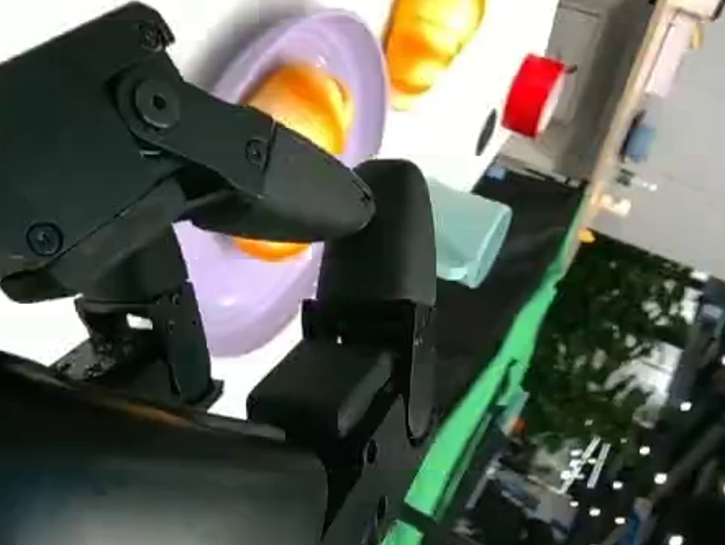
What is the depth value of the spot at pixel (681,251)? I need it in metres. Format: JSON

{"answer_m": 2.54}

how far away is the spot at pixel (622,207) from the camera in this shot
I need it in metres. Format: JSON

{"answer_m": 2.38}

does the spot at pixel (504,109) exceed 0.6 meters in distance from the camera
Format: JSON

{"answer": true}

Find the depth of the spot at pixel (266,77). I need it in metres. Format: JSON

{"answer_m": 0.32}

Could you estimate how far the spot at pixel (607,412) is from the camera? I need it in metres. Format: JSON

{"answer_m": 3.92}

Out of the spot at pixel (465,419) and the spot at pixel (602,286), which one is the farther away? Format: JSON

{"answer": "spot at pixel (602,286)"}

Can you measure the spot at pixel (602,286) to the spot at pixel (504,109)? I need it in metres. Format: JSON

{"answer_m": 3.21}

